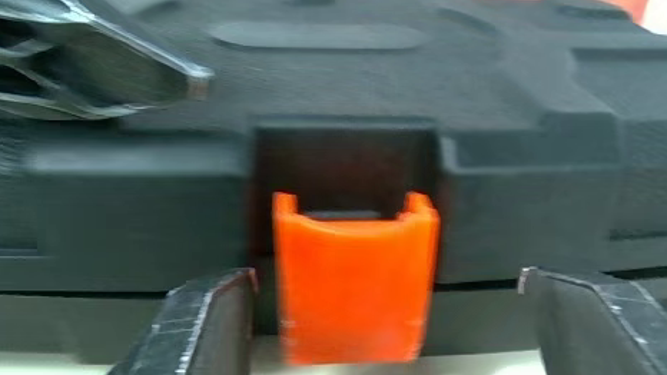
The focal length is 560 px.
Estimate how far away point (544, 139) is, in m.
0.112
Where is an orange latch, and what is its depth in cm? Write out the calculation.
Location: (355, 278)
Endpoints: (278, 279), (432, 279)
Span in the image = 432 - 278 = 154 px
Actual span ~ 3.0 cm
Depth = focal length * actual span / span in the image = 560 * 3.0 / 154 = 10.9 cm
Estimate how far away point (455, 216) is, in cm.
11.2
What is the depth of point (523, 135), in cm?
11.1
